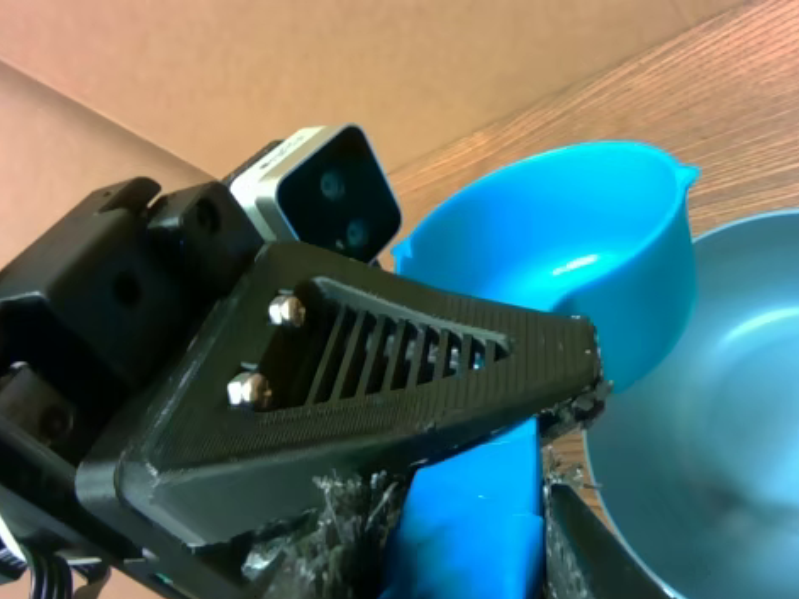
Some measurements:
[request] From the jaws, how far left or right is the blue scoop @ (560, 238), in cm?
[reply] The lateral move that lines the hand up with the blue scoop @ (560, 238) is 3 centimetres right.
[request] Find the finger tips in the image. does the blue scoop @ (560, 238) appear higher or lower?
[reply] In the image, the blue scoop @ (560, 238) appears higher than the finger tips.
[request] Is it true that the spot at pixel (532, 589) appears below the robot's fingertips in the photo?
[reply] Yes.
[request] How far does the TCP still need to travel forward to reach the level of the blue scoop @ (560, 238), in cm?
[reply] The forward offset of the blue scoop @ (560, 238) from the gripper's fingertips along the gripper's axis is 11 centimetres.
